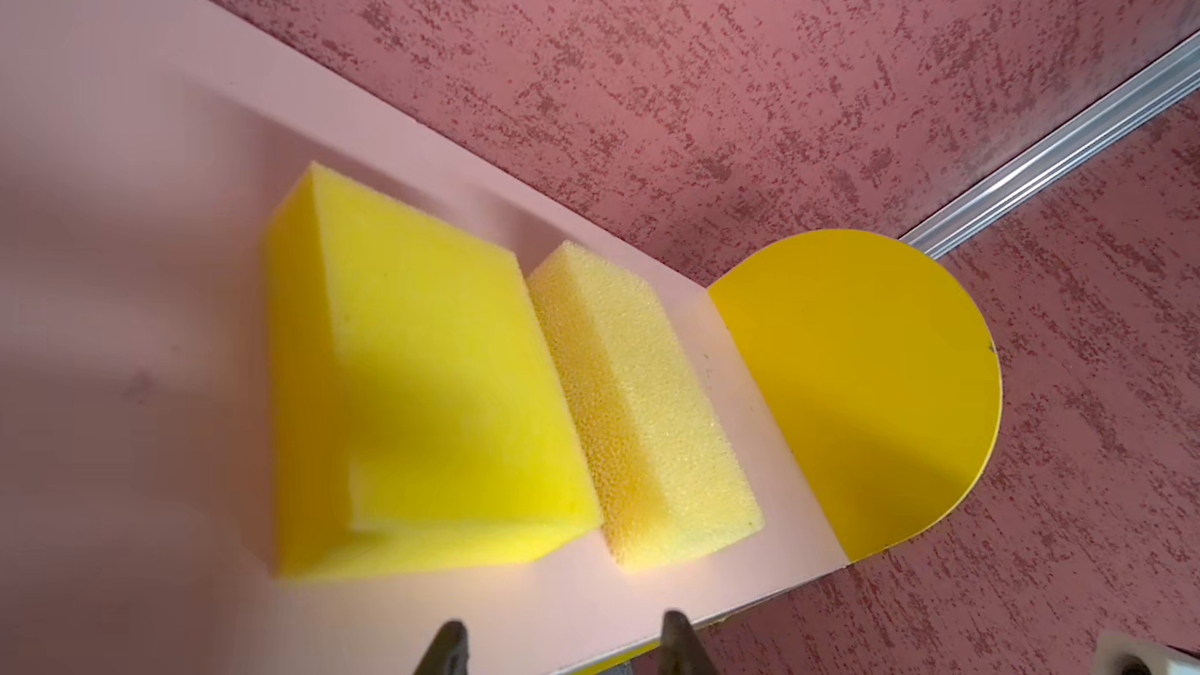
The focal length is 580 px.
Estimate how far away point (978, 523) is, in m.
0.62
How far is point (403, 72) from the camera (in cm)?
33.4
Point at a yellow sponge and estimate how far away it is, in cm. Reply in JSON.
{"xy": [677, 499], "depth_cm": 18.3}
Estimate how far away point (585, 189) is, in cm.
45.3
